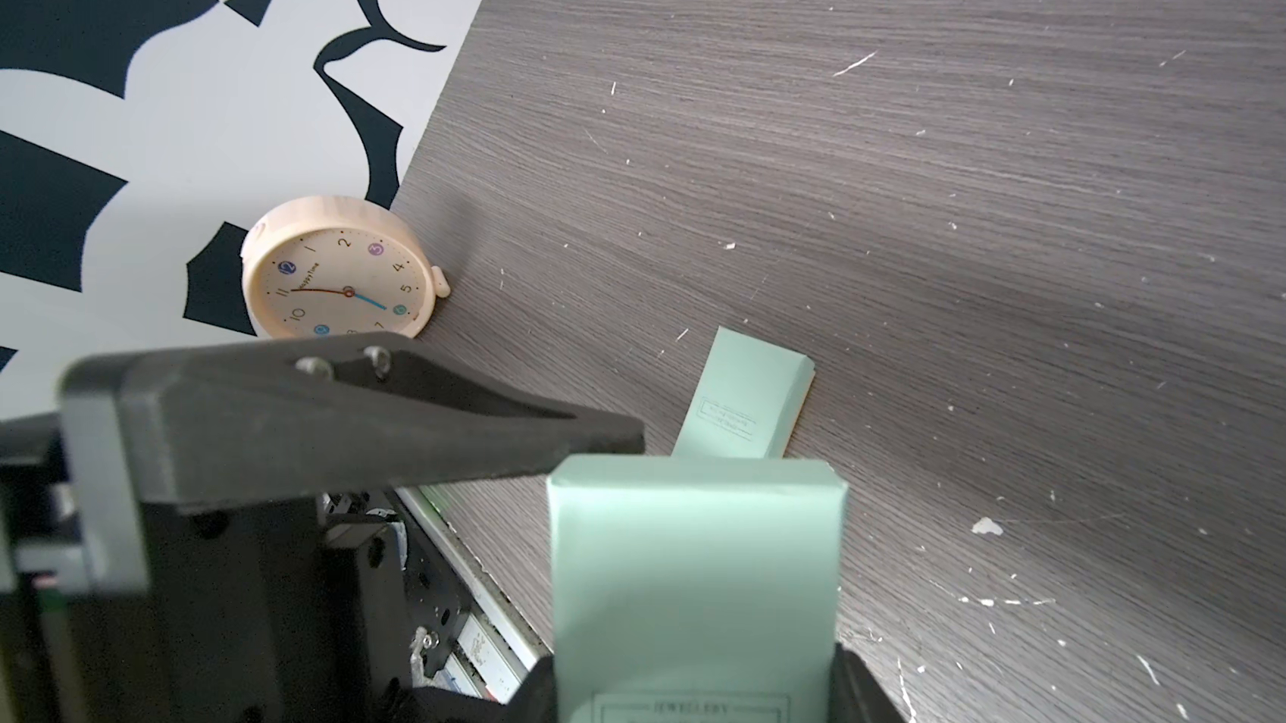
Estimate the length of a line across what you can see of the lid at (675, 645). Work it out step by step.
True span ≈ 4.6 cm
Opposite edges: (555, 645), (833, 645)
Span in the image = 833 - 555 = 278 px
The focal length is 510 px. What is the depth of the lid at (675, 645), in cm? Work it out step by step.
Distance = focal length · true span / span in the image = 510 · 4.6 / 278 = 8.4 cm
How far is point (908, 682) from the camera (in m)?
0.221
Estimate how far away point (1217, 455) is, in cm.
18.4
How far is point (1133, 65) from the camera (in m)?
0.223
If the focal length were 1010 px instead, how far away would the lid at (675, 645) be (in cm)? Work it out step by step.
Distance = focal length · true span / span in the image = 1010 · 4.6 / 278 = 16.7 cm
